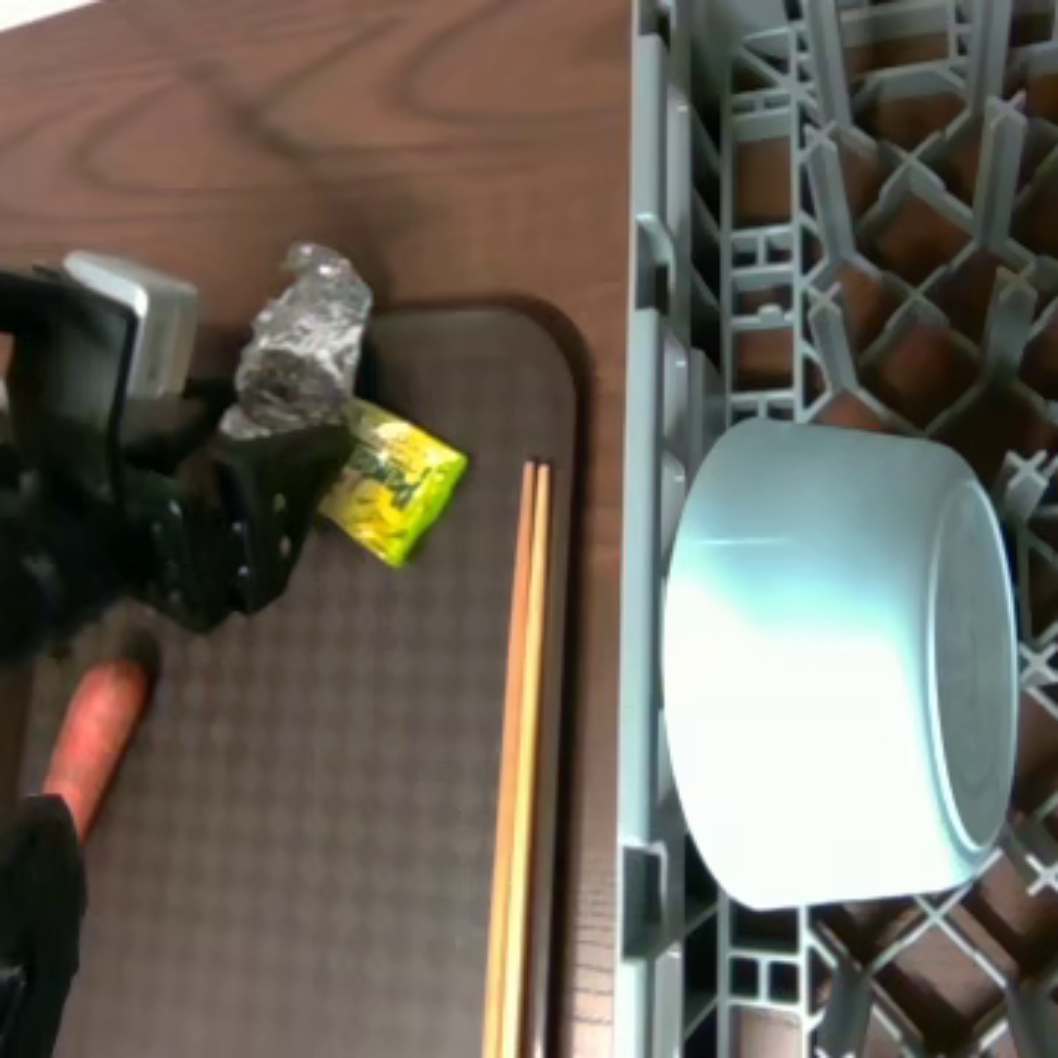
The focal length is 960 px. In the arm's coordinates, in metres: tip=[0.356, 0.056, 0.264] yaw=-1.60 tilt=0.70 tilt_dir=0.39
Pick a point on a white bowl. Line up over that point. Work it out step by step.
White bowl: pixel (841, 700)
Spot straight below the gripper: (757, 799)
Gap right in the image ≈ 0.017 m
Gap up in the image ≈ 0.020 m
Image right, in the arm's axes = (cos(yaw), sin(yaw)) = (cos(-1.60), sin(-1.60)) = (-0.029, -1.000)
Image up, in the arm's axes = (-sin(yaw), cos(yaw)) = (1.000, -0.029)
Move = gap right * image right + gap up * image up = 0.017 * (-0.029, -1.000) + 0.020 * (1.000, -0.029) = (0.020, -0.018) m
New position = tip + move = (0.356, 0.056) + (0.020, -0.018) = (0.376, 0.038) m
Distance to move = sqrt(0.020^2 + (-0.018)^2) = 0.027 m
Lined up to begin with (within 0.02 m)? 0.027 >= 0.02, so no
